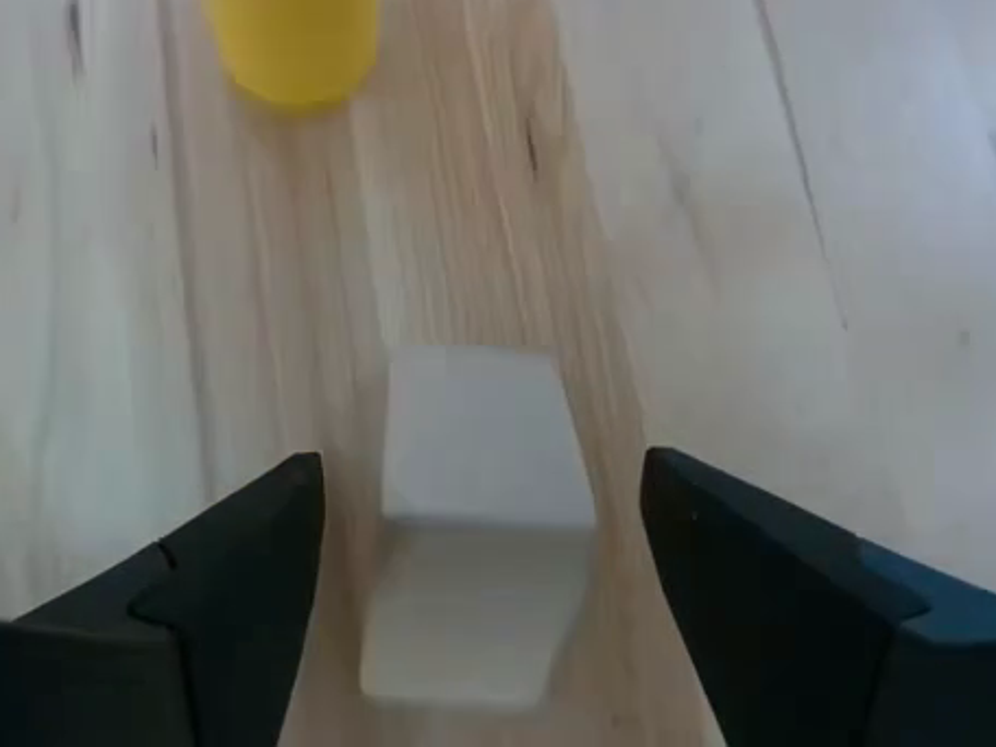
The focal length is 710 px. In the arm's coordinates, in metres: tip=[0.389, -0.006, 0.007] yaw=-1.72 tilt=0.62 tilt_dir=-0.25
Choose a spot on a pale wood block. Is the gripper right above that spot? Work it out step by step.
Pale wood block: at (464, 516)
Where the gripper would land: (477, 488)
Gap right in the picture ≈ -0.002 m
Gap up in the picture ≈ -0.004 m
Picture right, in the arm's axes = (cos(yaw), sin(yaw)) = (cos(-1.72), sin(-1.72)) = (-0.149, -0.989)
Picture up, in the arm's axes = (-sin(yaw), cos(yaw)) = (0.989, -0.149)
Move = gap right × picture right + gap up × picture up = -0.002 × (-0.149, -0.989) + (-0.004) × (0.989, -0.149) = (-0.004, 0.003) m
Target = tip + move = (0.389, -0.006) + (-0.004, 0.003) = (0.385, -0.003) m
Distance to move = √((-0.004)² + 0.003²) = 0.005 m
Lined up (within 0.02 m)? 0.005 < 0.02, so yes
